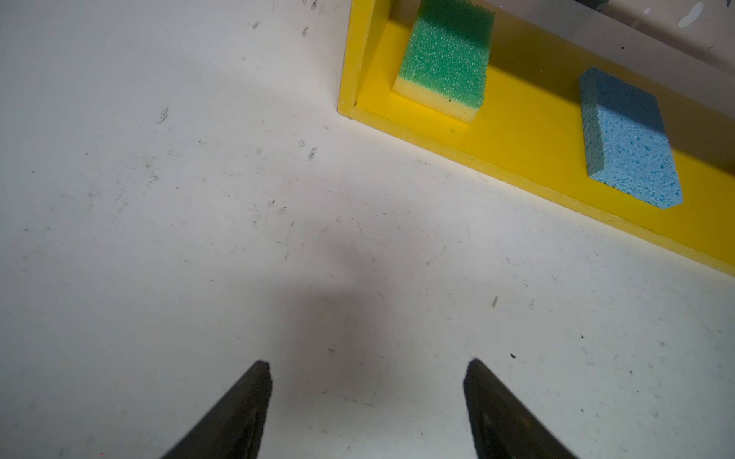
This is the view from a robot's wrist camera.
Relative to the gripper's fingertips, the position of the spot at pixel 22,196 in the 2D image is higher.
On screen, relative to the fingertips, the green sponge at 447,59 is higher.
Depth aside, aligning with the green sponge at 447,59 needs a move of 6.3 centimetres right and 10.5 centimetres up.
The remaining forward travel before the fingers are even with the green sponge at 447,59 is 17.0 centimetres.
